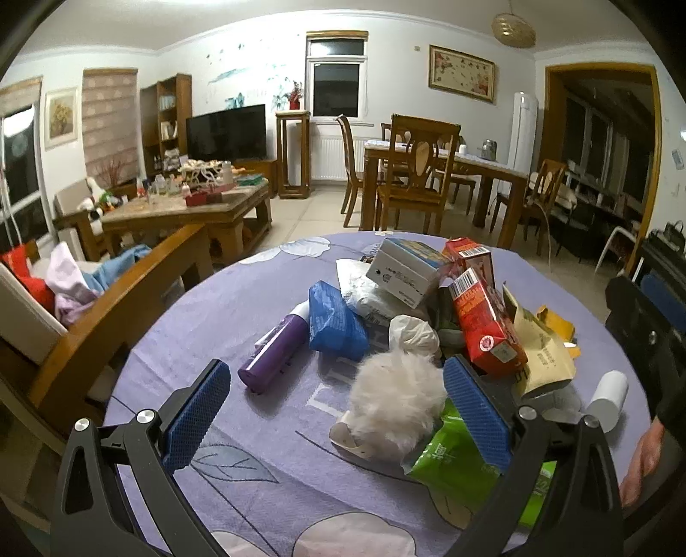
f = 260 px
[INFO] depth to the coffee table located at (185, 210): 147.2 cm
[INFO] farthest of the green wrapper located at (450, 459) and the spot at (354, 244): The spot at (354, 244)
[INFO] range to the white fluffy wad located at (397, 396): 13.3 cm
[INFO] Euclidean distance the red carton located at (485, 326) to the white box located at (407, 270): 7.7 cm
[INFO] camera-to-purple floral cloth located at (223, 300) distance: 28.7 cm
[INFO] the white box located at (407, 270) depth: 20.9 cm
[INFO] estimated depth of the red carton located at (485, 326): 17.6 cm
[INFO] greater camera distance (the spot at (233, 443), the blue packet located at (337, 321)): The blue packet located at (337, 321)
